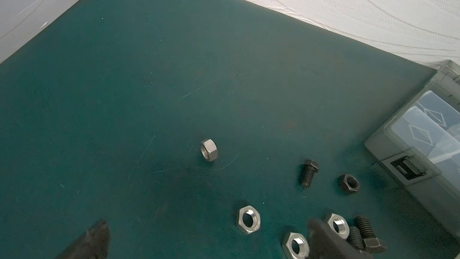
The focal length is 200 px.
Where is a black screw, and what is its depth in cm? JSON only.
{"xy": [311, 165], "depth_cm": 25.7}
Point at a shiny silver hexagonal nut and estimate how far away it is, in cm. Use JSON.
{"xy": [293, 238], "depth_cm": 21.3}
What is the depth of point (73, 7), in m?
0.364
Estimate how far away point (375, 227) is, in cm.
24.2
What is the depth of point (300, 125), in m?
0.305
